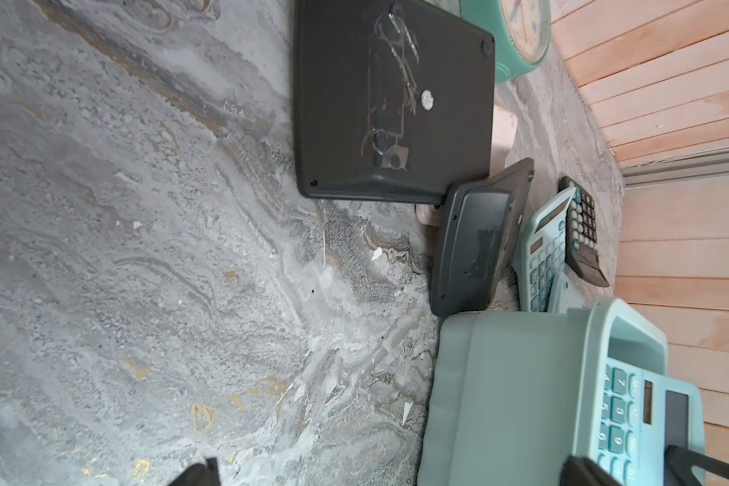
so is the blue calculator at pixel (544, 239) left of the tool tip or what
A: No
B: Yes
A
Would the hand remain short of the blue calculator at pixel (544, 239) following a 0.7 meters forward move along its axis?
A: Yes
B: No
B
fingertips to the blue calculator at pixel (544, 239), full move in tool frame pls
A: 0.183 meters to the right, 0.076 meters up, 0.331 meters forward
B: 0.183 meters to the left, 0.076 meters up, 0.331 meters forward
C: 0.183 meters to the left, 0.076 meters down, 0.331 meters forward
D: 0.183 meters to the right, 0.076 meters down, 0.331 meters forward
D
